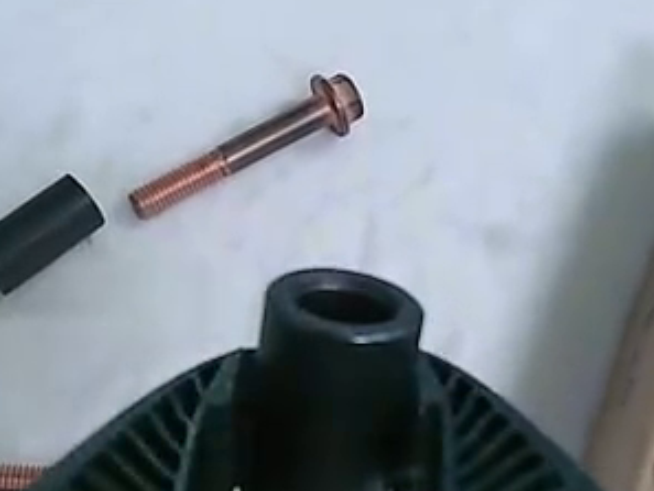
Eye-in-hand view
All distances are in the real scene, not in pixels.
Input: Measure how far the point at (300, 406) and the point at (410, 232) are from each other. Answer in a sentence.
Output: distance from the point at (300, 406) to the point at (410, 232) is roughly 18.4 centimetres
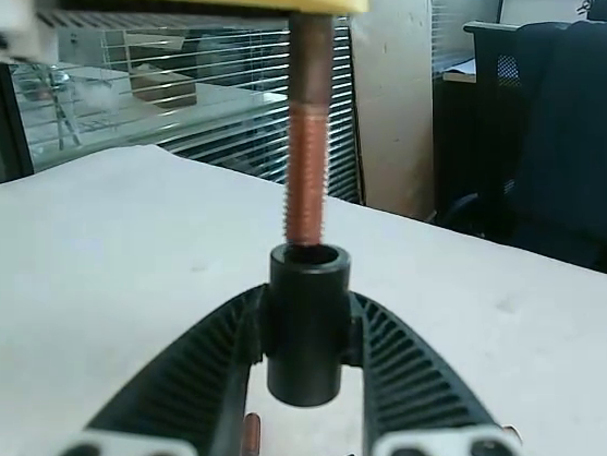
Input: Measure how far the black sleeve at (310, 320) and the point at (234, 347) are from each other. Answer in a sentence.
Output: distance from the black sleeve at (310, 320) to the point at (234, 347) is roughly 2.2 centimetres
